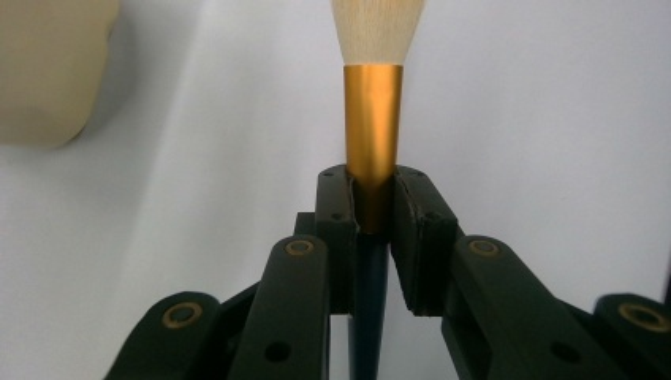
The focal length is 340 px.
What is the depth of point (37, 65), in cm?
11.0
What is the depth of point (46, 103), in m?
0.118
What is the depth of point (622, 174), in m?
0.179
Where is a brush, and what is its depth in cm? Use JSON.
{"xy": [375, 22], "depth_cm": 7.2}
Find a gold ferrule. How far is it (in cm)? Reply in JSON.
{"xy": [374, 81], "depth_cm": 7.6}
